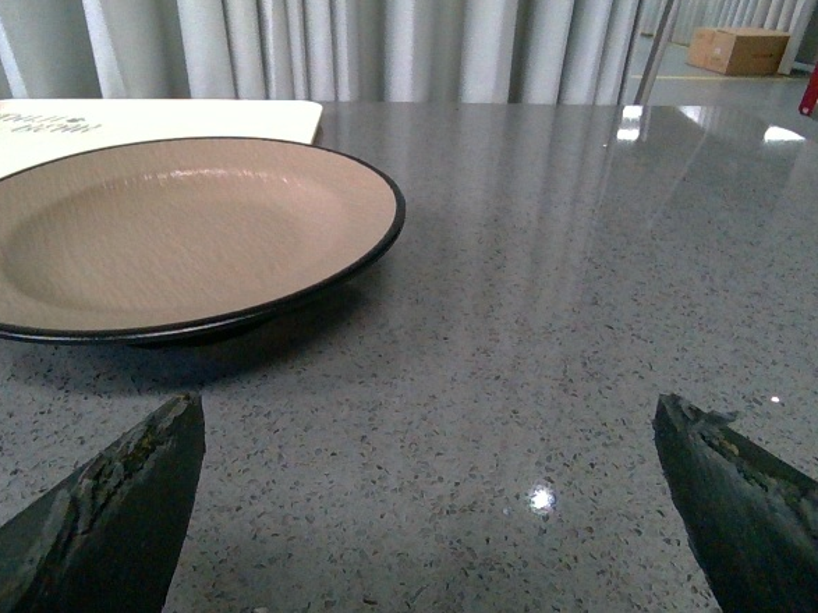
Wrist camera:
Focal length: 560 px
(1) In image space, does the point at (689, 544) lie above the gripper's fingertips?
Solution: no
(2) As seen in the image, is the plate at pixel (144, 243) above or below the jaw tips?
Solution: above
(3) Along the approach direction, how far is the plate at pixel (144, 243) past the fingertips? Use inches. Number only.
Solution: 7.7
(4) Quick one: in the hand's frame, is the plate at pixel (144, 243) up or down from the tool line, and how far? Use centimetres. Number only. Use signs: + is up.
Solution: -6.2
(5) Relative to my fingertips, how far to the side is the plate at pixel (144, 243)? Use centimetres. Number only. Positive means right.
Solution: -13.3
